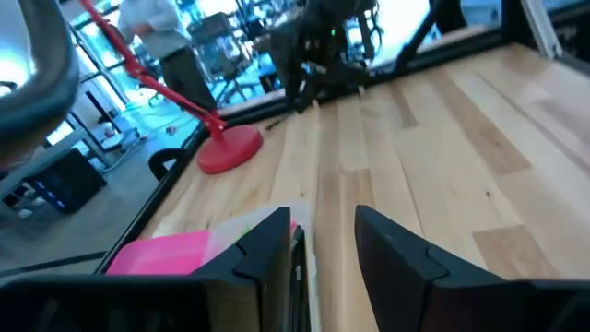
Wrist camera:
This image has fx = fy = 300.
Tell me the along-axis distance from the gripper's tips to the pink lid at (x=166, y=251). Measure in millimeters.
It's 256 millimeters.

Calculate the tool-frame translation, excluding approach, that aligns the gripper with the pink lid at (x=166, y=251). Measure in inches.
To center the pink lid at (x=166, y=251) on the tool axis, the gripper moves 7.7 inches to the left and 7.7 inches down.

